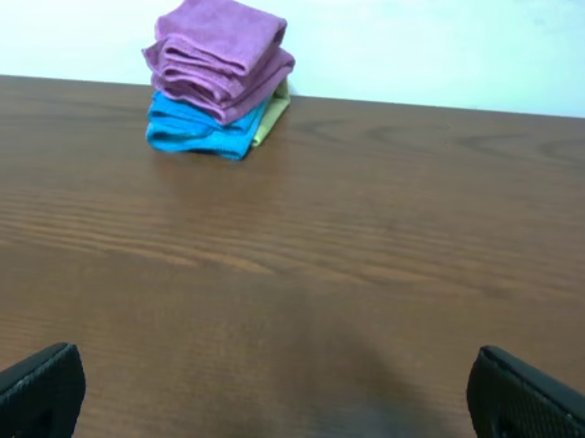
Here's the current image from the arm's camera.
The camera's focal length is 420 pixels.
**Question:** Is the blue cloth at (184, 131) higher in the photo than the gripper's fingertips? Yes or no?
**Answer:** Yes

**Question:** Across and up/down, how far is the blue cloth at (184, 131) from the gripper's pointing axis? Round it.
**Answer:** 9 cm left, 4 cm down

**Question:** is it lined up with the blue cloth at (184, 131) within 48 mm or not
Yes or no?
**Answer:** No

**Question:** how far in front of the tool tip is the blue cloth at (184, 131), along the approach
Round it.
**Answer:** 38 cm

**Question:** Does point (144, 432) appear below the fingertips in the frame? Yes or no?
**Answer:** Yes

